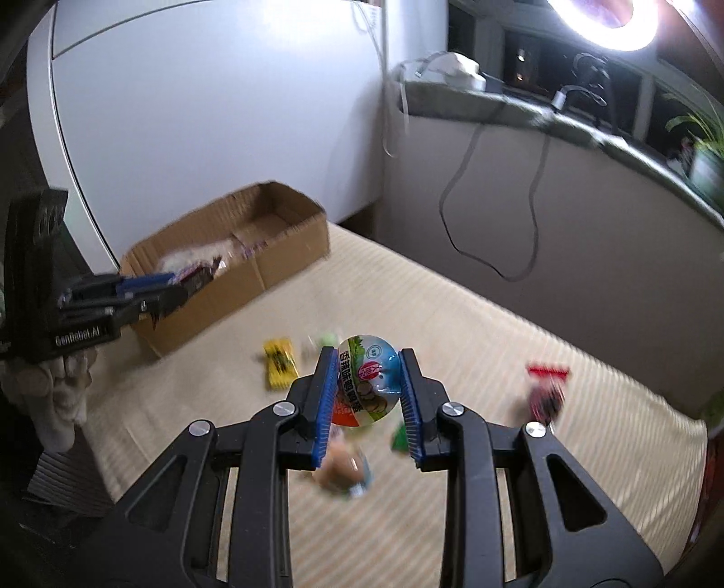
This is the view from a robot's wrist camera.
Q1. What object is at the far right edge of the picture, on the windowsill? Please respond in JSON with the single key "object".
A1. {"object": "potted plant"}

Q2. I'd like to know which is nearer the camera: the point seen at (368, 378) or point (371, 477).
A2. point seen at (368, 378)

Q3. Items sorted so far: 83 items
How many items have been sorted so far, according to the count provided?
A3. 83 items

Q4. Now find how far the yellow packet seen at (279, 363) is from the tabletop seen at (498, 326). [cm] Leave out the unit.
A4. 22

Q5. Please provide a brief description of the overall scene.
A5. A dark gripper is holding a colourful item above a table with a pale, striped covering, on which several small items are scattered. An open cardboard box stands towards the back left, and another robotic arm extends in from the left edge. Behind the table are a white panel, a grey wall with hanging cables and a windowsill beneath dark windows.

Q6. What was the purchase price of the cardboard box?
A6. The photo cannot show that.

